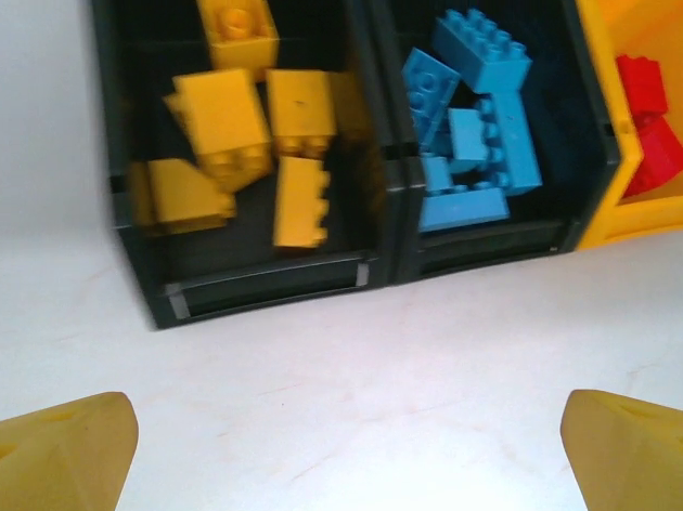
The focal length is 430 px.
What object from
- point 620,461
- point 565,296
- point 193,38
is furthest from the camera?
point 565,296

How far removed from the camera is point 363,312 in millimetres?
255

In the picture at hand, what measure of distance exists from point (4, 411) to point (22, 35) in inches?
8.05

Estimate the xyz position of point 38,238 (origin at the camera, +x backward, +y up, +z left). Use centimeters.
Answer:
(-22.3, 0.9, 16.0)

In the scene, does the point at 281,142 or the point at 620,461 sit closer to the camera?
the point at 620,461

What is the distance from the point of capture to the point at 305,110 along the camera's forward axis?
0.232 metres

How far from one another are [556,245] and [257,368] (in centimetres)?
18.8

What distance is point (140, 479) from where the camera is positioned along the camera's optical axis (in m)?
0.215

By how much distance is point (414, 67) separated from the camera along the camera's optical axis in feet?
0.864

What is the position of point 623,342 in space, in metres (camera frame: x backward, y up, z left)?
(-0.290, -0.060, -0.194)

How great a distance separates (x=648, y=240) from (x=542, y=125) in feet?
0.448

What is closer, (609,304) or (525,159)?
(525,159)

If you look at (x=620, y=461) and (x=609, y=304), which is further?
(x=609, y=304)

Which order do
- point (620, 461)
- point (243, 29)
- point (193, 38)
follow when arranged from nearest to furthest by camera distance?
point (620, 461) < point (243, 29) < point (193, 38)

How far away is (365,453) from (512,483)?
9.5 centimetres

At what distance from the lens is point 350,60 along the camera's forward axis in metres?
0.203

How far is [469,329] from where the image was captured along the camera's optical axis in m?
0.267

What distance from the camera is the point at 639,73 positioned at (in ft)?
0.948

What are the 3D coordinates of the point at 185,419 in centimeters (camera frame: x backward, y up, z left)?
(-22.4, -8.7, 8.2)

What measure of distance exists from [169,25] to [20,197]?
0.126m

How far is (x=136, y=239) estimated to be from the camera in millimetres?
166

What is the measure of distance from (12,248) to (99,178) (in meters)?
0.056

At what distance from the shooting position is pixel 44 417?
0.080 m
